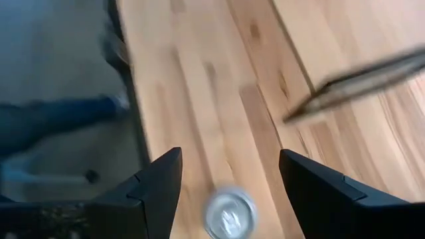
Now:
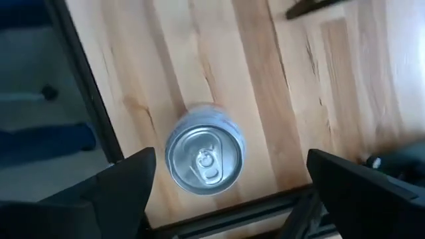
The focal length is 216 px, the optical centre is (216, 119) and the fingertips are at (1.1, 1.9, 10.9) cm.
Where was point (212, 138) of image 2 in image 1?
[233, 204]
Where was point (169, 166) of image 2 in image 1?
[206, 226]
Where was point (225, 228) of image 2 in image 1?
out of view
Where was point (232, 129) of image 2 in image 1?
[245, 197]
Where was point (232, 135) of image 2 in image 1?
[245, 201]
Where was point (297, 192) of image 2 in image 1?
out of view
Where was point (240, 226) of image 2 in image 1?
out of view
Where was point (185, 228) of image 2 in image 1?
out of view
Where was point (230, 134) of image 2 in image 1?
[244, 200]
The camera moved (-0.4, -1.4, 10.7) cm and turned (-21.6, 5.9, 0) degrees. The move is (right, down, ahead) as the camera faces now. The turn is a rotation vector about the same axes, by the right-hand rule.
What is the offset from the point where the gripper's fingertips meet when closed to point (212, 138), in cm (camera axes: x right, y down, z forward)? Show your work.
Match in image 1: (233, 204)
Lens distortion: small
Without the rotation = (233, 204) rotated by (21.6, -5.9, 0) degrees = (210, 118)
Parallax in y = 118 - 138 = -20 px
Pixels from centre = 118 - 119 = -1 px
Depth = (focal length * move down - pixels from centre * move ahead) / parallax = (216 * (-1.4) - (-1) * 10.7) / (-20) = (-302.4 - (-10.7)) / (-20) = -291.7 / (-20) = 14.6 cm
Right of the camera = (x - centre x) * depth / focal length = (212 - 216) * 14.6 / 216 = -0.3 cm
Down from the camera = (y - centre y) * depth / focal length = (138 - 119) * 14.6 / 216 = 1.3 cm
From the fingertips = (right, down, depth) - fingertips = (-0.3, 1.3, 14.6) - (1.1, 1.9, 10.9) = (-1.4, -0.6, 3.7) cm
Between the fingers? no
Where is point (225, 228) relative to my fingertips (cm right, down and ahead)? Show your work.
Match in image 1: out of view, so can't triangulate
Depth by eye ~ 28.3 cm
Right of the camera = (x - centre x) * depth / focal length = (225 - 216) * 28.3 / 216 = 1.2 cm
Down from the camera = (y - centre y) * depth / focal length = (228 - 119) * 28.3 / 216 = 14.3 cm
From the fingertips = (right, down, depth) - fingertips = (1.2, 14.3, 28.3) - (1.1, 1.9, 10.9) = (0.1, 12.4, 17.4) cm
Between the fingers? no
